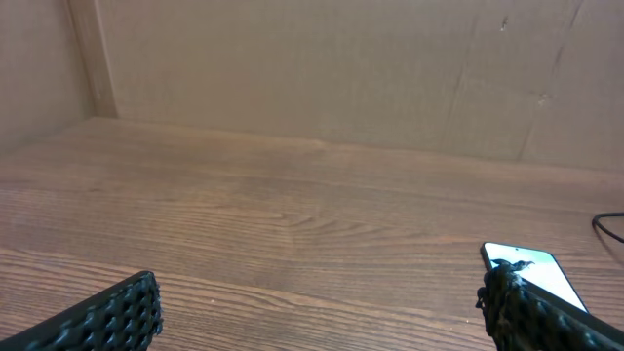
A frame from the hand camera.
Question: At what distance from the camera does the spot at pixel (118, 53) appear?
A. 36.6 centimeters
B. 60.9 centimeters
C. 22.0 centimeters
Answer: B. 60.9 centimeters

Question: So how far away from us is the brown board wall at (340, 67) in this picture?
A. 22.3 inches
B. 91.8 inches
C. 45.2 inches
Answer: A. 22.3 inches

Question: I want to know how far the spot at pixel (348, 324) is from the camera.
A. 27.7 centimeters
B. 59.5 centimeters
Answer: A. 27.7 centimeters

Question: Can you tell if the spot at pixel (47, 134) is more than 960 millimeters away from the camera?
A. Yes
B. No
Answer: B. No

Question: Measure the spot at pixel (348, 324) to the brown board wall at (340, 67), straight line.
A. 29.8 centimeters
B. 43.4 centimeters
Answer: B. 43.4 centimeters

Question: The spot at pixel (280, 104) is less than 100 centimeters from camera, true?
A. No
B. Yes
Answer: B. Yes

